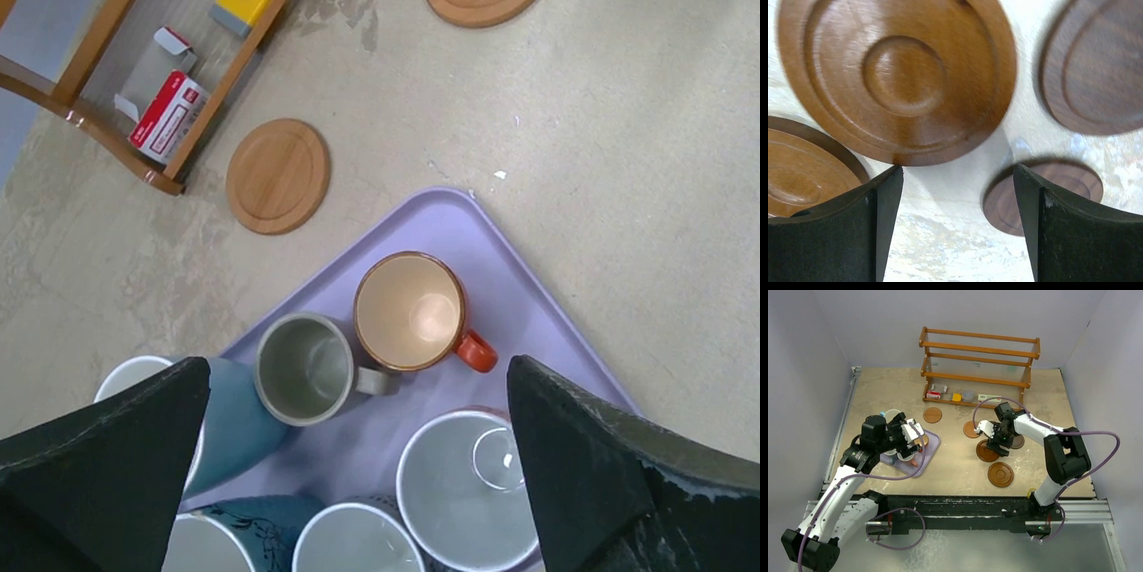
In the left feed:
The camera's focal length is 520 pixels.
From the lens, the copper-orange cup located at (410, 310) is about 12 inches away.
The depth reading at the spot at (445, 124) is 14 inches.
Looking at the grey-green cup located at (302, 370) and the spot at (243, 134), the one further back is the spot at (243, 134).
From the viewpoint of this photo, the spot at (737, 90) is 11 inches away.
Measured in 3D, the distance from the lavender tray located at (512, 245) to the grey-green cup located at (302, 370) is 6 inches.
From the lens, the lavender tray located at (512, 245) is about 13 inches away.
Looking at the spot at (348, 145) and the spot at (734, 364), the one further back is the spot at (348, 145).
